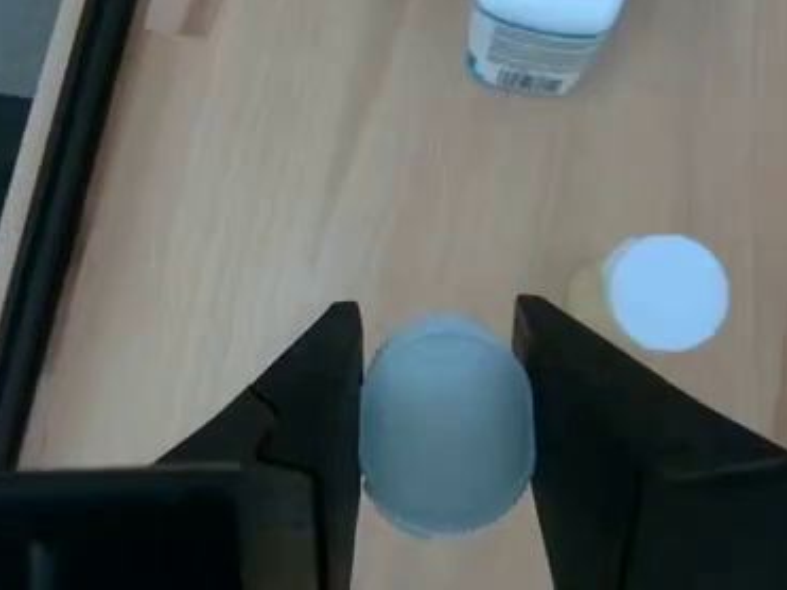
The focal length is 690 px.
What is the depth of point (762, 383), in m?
0.206
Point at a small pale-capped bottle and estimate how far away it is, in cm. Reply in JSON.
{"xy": [446, 425], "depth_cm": 9.2}
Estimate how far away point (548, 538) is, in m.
0.083
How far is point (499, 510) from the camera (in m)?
0.090
